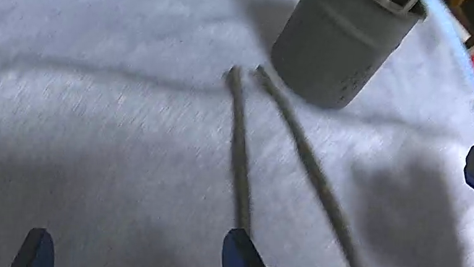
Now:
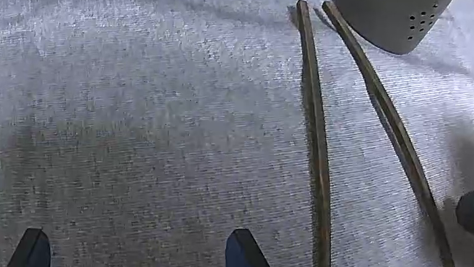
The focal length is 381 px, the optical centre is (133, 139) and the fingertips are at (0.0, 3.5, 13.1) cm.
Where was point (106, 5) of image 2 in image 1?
[49, 76]
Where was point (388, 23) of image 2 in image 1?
[321, 84]
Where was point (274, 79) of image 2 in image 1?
[205, 147]
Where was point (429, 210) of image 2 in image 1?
[352, 263]
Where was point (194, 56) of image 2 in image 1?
[129, 128]
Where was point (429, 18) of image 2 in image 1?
[361, 78]
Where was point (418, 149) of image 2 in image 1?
[344, 205]
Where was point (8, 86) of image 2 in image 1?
out of view
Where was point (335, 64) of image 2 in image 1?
[265, 129]
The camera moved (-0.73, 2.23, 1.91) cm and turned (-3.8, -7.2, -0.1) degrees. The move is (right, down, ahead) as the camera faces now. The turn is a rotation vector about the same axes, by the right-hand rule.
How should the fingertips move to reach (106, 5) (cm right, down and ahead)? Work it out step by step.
Match in image 1: (49, 76)
Lens distortion: too large to triangulate
Depth by eye: about 20.8 cm
Right of the camera: about -1.5 cm
Down from the camera: about -7.7 cm
From the fingertips = (right, down, depth) - fingertips = (-1.5, -7.7, 20.8) - (0.0, 3.5, 13.1) = (-1.5, -11.2, 7.7) cm
Is that point where the fingertips would close? no
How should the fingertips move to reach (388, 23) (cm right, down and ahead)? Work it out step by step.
Match in image 1: (321, 84)
Lens distortion: too large to triangulate
Depth by eye: about 19.3 cm
Right of the camera: about 16.1 cm
Down from the camera: about -7.3 cm
From the fingertips = (right, down, depth) - fingertips = (16.1, -7.3, 19.3) - (0.0, 3.5, 13.1) = (16.1, -10.8, 6.2) cm
Is that point where the fingertips would close? no
